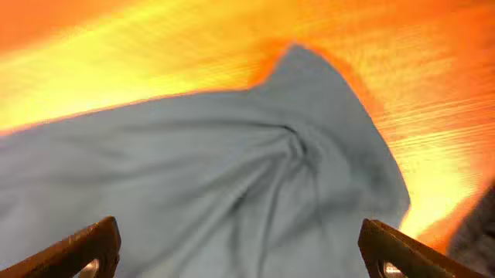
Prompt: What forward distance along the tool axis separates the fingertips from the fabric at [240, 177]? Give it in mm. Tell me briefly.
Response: Around 182 mm to go.

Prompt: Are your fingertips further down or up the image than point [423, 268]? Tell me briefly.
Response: The fingertips are further up in the image.

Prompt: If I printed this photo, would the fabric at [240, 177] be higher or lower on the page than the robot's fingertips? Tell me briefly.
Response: The fabric at [240, 177] is higher in the photo.

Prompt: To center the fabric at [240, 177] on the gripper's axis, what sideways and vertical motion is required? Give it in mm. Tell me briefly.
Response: Shift 7 mm left and 97 mm down.

